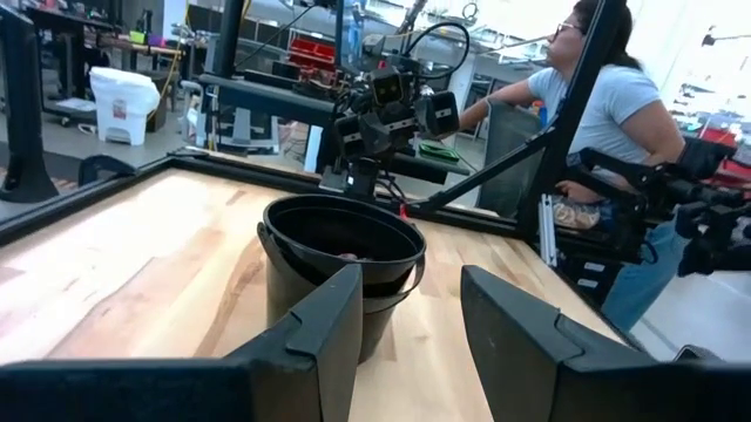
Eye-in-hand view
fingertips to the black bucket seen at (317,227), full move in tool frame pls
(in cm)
left 7.6 cm, down 9.5 cm, forward 27.6 cm
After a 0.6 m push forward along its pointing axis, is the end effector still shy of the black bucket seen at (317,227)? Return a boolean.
false
